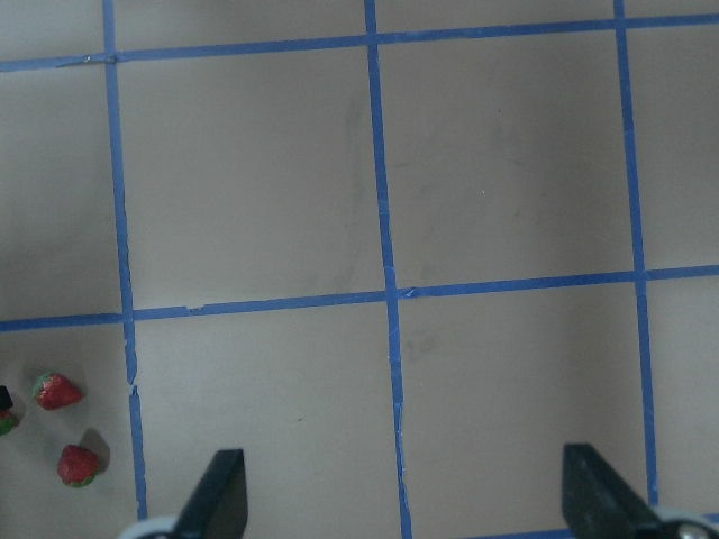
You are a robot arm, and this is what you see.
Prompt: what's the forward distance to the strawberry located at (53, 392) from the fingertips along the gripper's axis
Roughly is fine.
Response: 0.29 metres.

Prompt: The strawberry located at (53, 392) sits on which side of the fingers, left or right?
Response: Left.

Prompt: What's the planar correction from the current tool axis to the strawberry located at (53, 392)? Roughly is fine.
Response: 0.29 metres left, 0.08 metres down.

